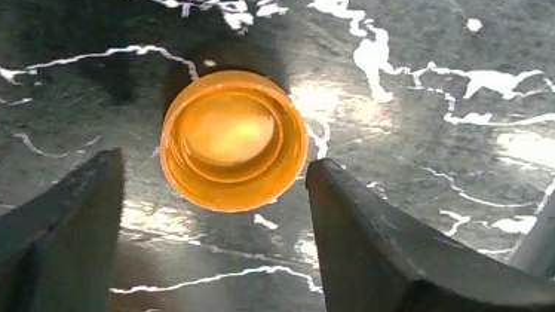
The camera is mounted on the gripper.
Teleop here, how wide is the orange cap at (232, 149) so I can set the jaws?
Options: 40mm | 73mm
40mm
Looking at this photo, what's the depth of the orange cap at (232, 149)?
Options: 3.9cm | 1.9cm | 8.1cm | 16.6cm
16.6cm
